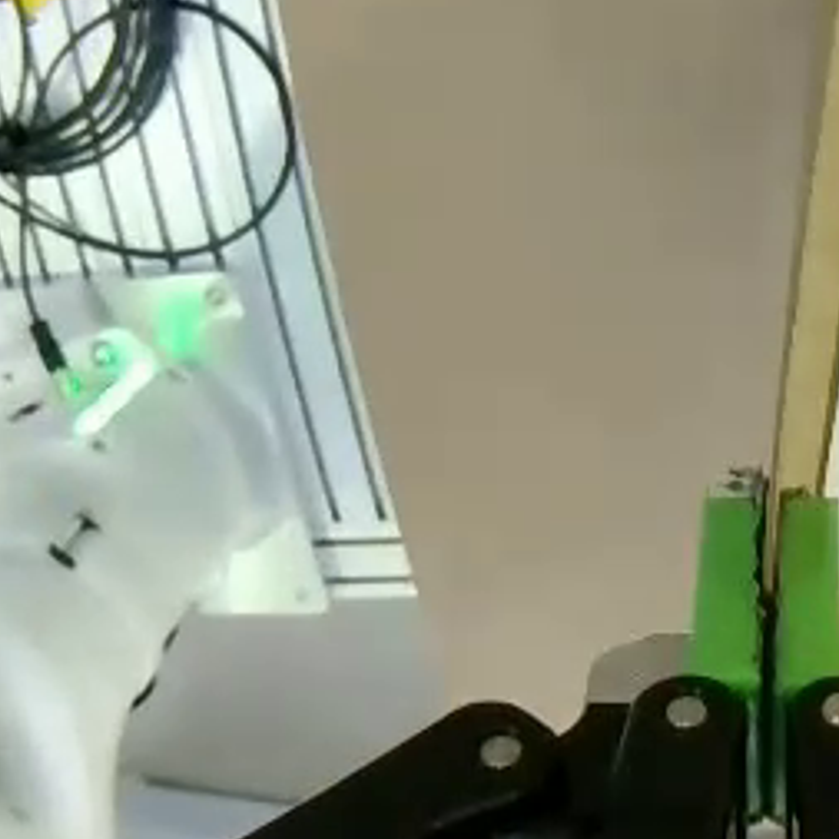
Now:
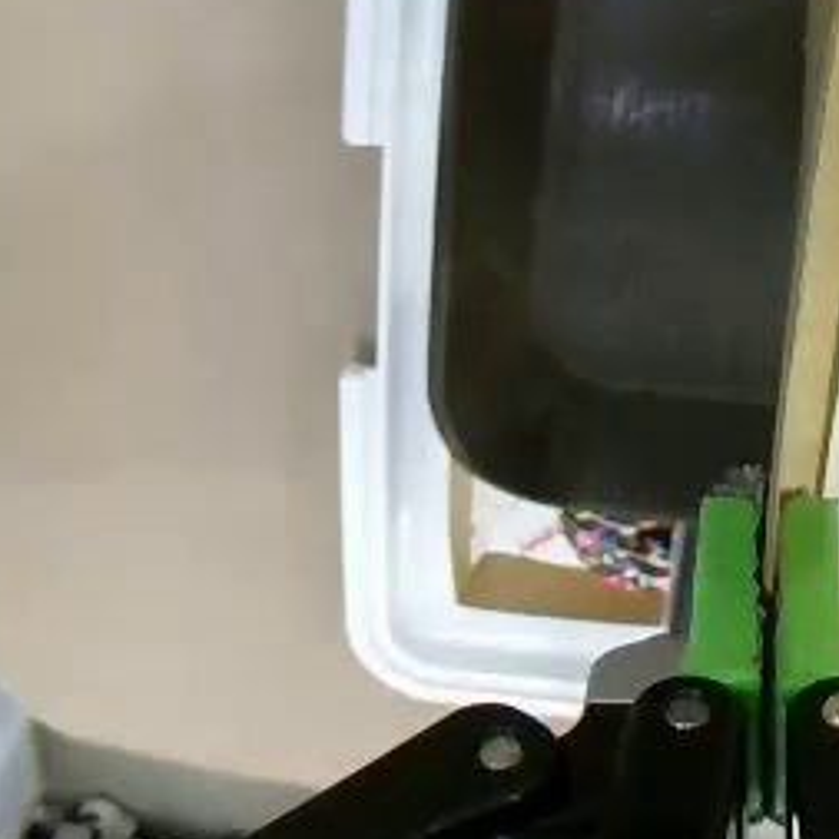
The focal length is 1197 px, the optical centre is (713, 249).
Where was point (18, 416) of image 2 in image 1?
[525, 503]
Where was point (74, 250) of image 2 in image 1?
[593, 304]
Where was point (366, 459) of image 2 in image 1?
out of view
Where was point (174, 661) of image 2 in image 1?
hidden
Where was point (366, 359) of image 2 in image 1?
out of view
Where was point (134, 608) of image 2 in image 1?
hidden
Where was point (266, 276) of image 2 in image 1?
hidden
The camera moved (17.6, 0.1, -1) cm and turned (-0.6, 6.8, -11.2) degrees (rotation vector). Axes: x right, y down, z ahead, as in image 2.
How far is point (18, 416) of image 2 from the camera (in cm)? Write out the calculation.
Same point in image 1: (525, 503)
Lens distortion: too large to triangulate
Depth by eye ≈ 51.1 cm
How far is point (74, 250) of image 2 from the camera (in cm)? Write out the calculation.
Same point in image 1: (593, 304)
Lens distortion: too large to triangulate
Depth by eye ≈ 47.8 cm
